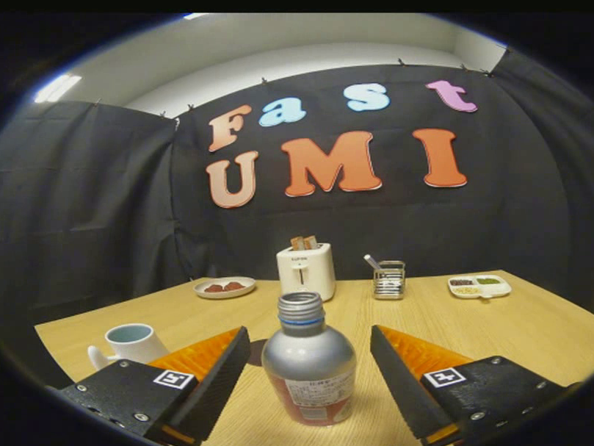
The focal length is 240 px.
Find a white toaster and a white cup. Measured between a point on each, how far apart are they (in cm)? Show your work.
White toaster: pixel (305, 266), depth: about 62.6 cm
White cup: pixel (136, 343), depth: about 22.1 cm
Gap across the image: about 22.7 cm
Depth gap = 62.6 - 22.1 = 40.5 cm
Straight-line distance = sqrt(gap across the image^2 + depth gap^2) = sqrt(22.7^2 + 40.5^2) = 46.4 cm
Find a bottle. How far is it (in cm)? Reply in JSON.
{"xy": [308, 354], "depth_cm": 15.1}
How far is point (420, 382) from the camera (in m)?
0.08
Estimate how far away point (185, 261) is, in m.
1.16
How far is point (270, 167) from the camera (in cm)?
96.6
